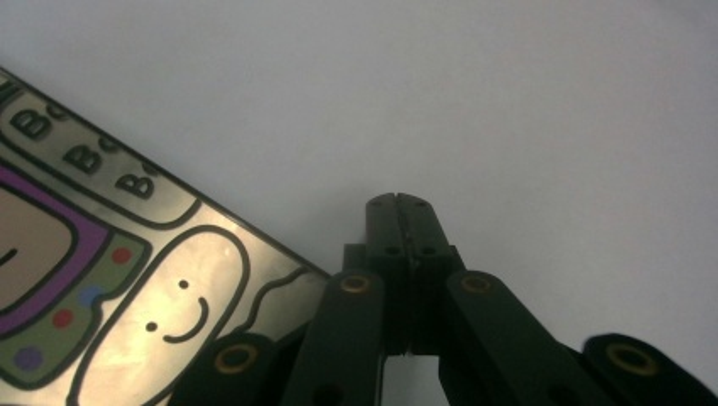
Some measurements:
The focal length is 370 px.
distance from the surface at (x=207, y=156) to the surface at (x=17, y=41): 6.5 centimeters
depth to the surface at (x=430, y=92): 14.0 centimeters
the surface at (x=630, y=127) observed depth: 16.3 centimeters
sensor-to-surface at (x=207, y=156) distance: 11.0 centimeters
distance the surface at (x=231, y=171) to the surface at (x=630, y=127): 17.0 centimeters
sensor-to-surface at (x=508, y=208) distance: 13.1 centimeters
